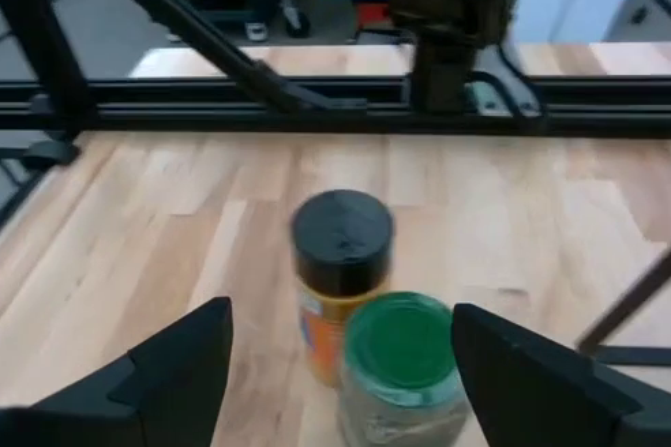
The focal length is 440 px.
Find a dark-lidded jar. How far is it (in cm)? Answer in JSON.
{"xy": [343, 270], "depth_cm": 17.6}
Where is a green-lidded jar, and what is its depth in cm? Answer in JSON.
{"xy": [404, 364], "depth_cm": 14.5}
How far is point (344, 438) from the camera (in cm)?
23.1
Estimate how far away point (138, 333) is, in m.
0.289
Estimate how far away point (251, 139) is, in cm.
42.5
